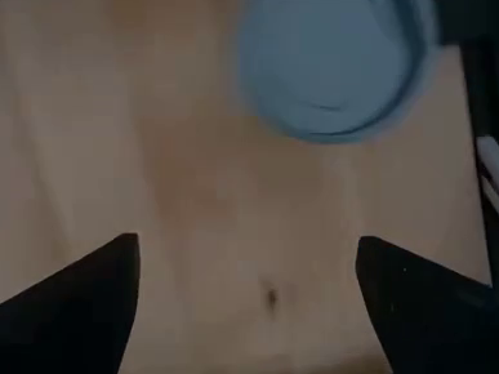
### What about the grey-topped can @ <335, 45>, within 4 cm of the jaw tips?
No.

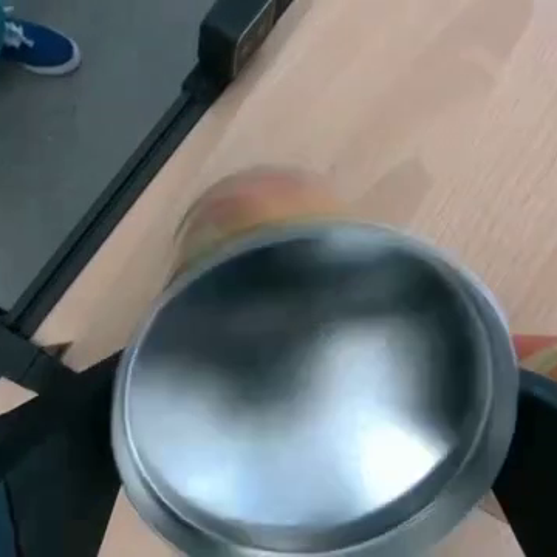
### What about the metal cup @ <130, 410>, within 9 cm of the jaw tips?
Yes.

